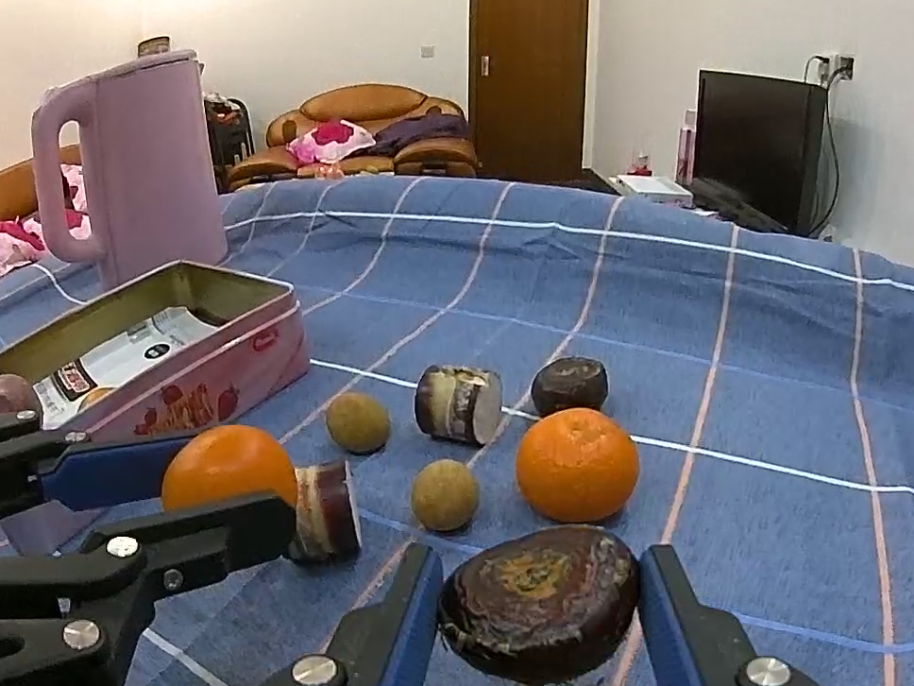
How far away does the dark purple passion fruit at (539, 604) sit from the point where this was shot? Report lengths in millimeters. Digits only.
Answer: 106
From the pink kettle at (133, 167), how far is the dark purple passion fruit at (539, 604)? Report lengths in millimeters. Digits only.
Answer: 509
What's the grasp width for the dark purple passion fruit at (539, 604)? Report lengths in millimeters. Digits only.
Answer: 41
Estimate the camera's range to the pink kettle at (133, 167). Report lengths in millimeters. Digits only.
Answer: 381
